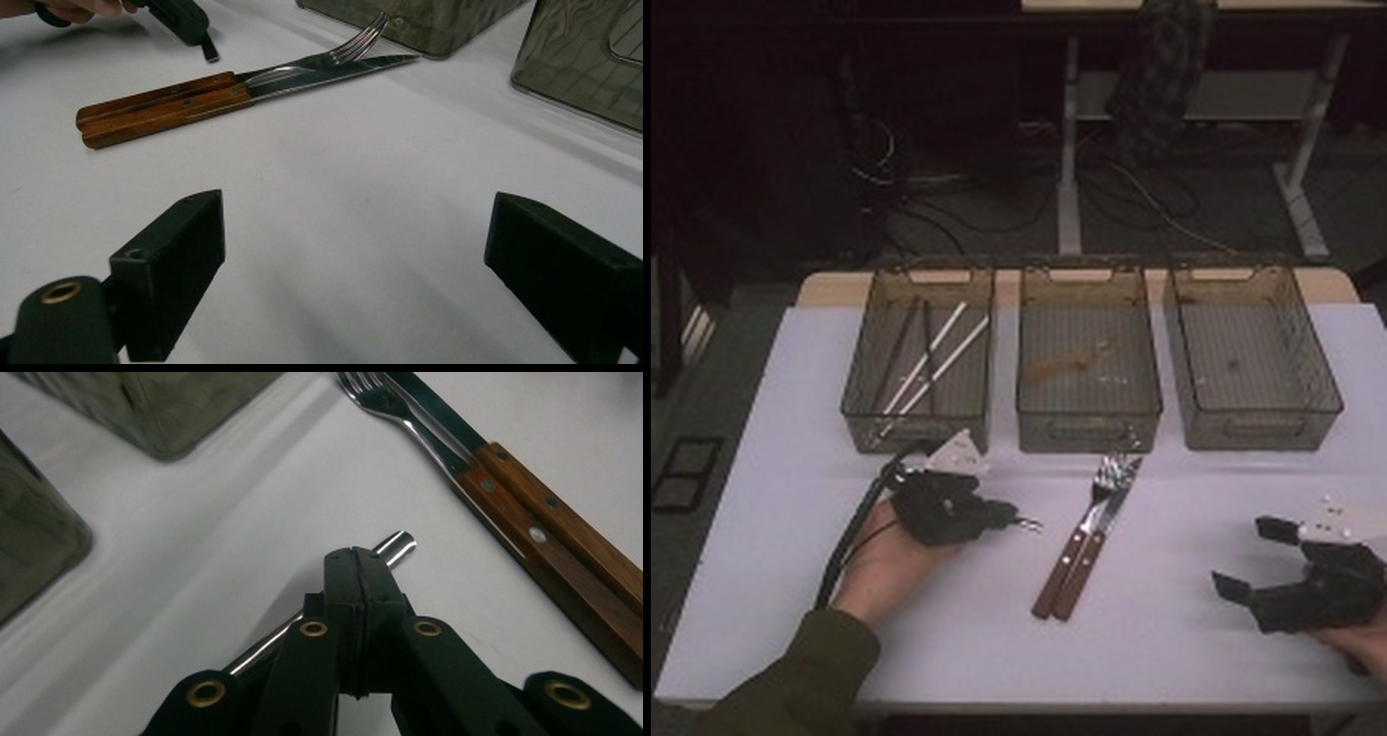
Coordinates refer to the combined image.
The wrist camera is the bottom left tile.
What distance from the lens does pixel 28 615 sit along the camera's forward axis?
98 mm

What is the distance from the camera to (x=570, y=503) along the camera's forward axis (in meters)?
0.15

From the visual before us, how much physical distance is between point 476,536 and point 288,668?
105 millimetres

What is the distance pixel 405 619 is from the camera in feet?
0.24

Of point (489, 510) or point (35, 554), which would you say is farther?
point (489, 510)

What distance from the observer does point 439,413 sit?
6.15 inches

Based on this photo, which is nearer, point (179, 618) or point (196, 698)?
point (196, 698)

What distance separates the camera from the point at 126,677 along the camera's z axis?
9.4 centimetres

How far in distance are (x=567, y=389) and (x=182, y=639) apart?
0.24 m

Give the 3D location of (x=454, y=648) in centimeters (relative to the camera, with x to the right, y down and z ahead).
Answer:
(2.5, 1.8, 6.3)

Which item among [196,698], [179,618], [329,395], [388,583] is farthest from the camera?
[329,395]

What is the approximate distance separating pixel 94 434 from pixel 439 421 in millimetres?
149

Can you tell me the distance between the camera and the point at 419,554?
4.92 inches

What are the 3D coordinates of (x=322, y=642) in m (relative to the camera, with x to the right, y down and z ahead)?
(0.000, 0.017, 0.065)

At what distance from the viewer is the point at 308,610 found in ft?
0.27

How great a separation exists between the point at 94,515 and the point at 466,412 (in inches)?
6.87

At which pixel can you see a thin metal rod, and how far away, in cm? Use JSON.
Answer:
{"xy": [395, 547], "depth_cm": 12.5}

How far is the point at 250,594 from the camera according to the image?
110mm
